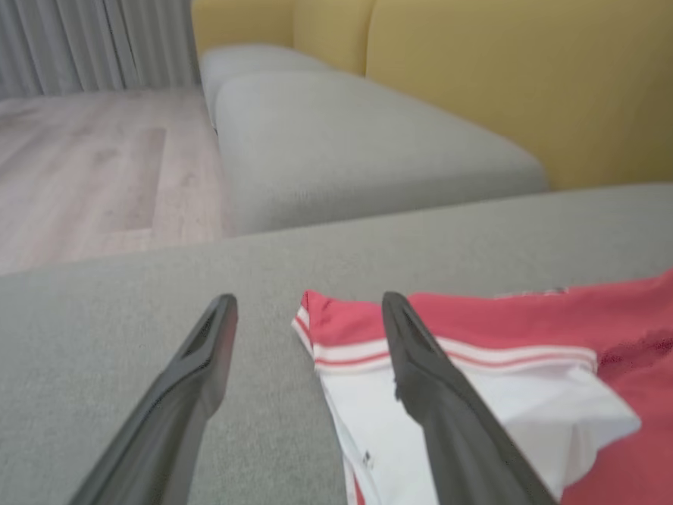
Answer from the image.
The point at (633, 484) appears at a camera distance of 6.5 in.
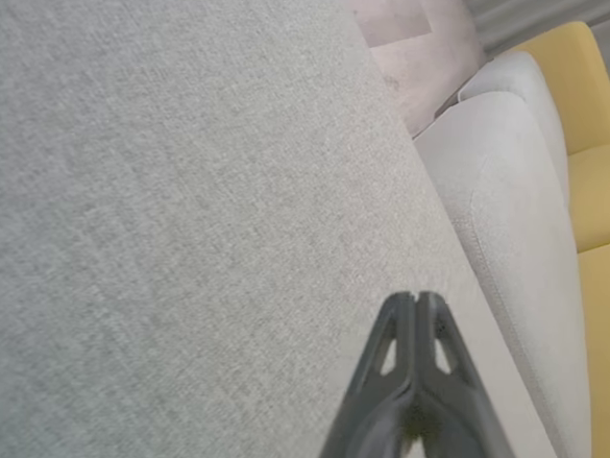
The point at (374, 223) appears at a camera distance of 11.7 in.
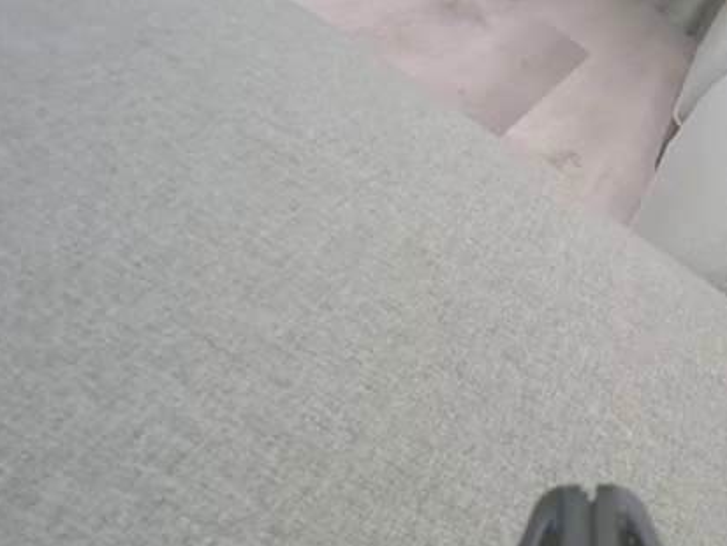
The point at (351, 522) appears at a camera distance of 7.7 in.
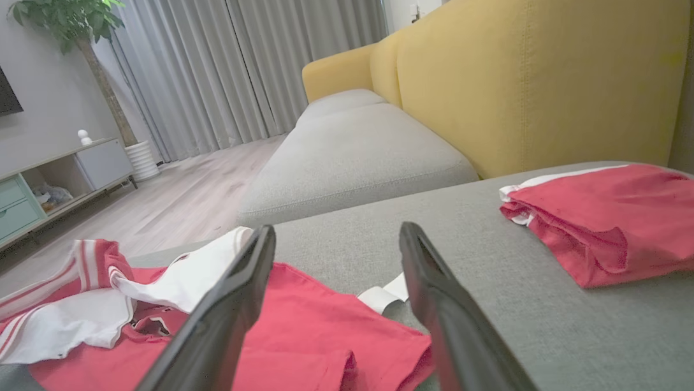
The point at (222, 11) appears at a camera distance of 127.8 in.
